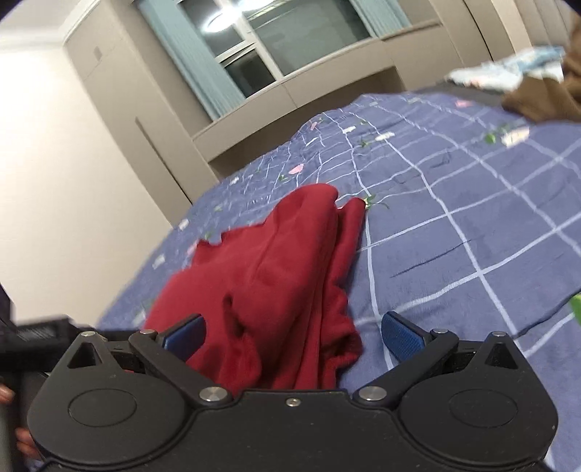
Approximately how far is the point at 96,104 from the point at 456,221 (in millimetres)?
2352

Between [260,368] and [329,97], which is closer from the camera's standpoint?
[260,368]

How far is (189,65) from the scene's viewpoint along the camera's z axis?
168.4 centimetres

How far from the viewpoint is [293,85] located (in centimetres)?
141.2

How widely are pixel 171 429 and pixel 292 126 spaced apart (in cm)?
183.2

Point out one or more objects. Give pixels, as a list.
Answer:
- curtained window (275, 47)

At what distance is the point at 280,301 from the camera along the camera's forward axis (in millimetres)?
130

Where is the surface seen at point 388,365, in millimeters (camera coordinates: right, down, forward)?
(47, 57, 122)

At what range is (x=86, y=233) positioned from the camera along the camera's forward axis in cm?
122.7

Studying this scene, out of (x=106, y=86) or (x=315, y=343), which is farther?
(x=106, y=86)

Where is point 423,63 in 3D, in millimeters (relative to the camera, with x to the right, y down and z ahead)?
(791, -1151, 1242)

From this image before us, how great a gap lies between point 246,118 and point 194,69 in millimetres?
808

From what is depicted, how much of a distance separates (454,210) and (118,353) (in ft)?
0.754

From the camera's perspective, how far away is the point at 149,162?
5.578 ft

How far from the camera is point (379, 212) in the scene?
24.5cm

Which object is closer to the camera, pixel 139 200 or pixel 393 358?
pixel 393 358

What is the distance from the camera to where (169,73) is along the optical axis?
1.607 m

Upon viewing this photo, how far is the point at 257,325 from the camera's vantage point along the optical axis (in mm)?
122
